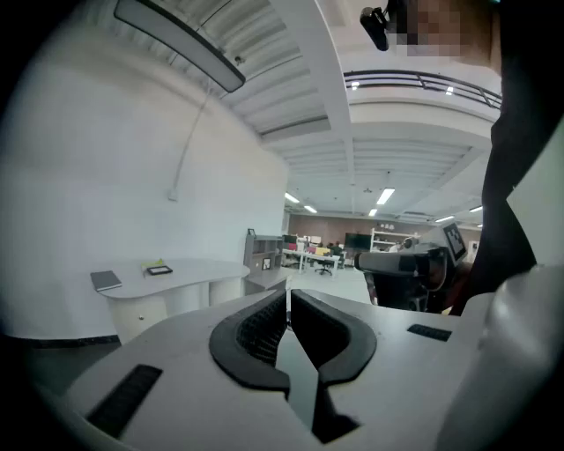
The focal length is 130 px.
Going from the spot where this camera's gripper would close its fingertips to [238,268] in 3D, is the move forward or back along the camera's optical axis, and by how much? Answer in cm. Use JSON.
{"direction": "forward", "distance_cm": 106.6}

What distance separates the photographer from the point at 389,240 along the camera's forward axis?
397.5cm

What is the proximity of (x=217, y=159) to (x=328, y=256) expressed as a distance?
3634mm

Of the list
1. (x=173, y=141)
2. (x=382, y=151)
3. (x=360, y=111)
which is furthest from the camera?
(x=382, y=151)

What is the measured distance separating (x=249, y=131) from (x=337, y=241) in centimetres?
419.9

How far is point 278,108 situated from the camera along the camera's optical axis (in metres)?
1.283

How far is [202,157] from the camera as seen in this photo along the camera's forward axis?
1133mm

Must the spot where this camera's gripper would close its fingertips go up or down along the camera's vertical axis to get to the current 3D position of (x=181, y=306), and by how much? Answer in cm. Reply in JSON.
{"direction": "down", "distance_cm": 78.3}

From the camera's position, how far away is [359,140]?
1556 mm

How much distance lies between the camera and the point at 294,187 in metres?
3.787

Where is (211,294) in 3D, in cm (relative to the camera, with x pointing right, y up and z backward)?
(-67.2, -64.4, -106.9)

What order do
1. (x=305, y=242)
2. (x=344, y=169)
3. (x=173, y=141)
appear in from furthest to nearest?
1. (x=305, y=242)
2. (x=344, y=169)
3. (x=173, y=141)

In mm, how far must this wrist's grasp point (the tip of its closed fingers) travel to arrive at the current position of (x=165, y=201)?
1322

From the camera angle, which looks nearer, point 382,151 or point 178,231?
point 178,231

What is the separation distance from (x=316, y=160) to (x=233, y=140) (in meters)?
1.550

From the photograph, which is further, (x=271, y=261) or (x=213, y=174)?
(x=271, y=261)

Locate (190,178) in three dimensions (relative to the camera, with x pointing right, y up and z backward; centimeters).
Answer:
(-88.0, 45.0, -107.9)

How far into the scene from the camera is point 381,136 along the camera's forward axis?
4.389 feet

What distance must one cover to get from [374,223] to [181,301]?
5.242 meters

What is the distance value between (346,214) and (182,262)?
4.645m

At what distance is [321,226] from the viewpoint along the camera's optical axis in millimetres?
4673

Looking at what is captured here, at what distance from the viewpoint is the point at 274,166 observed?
2.180 meters

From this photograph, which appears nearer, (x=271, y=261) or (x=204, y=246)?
(x=204, y=246)

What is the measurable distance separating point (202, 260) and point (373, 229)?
4827mm

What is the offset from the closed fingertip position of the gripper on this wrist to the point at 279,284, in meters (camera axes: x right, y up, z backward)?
(-0.066, -0.917, -1.950)

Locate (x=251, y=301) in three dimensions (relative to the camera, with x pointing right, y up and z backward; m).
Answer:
(-0.023, -0.055, -0.088)

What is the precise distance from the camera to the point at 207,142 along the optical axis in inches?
44.98
